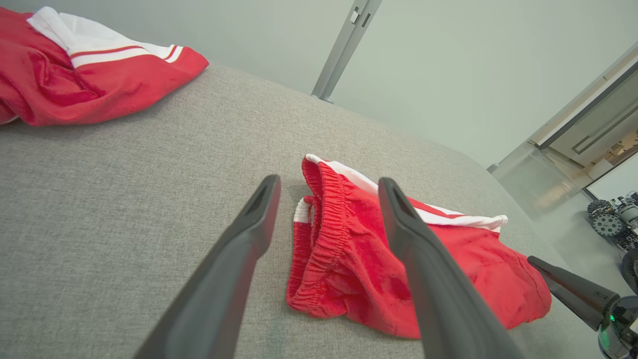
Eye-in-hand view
Please tell me whether the point at (304, 287) or the point at (245, 219) is farther from the camera.
The point at (304, 287)

The point at (285, 25) closer than 100 centimeters to the lens?
Yes

Which one's further back, the point at (132, 89) or the point at (344, 58)?
The point at (344, 58)

How far does the point at (57, 211) lie from the point of view of this shot (cm)?
14 centimeters

Can you tell how far the point at (89, 335) is from the camera (cm)?
12 centimeters

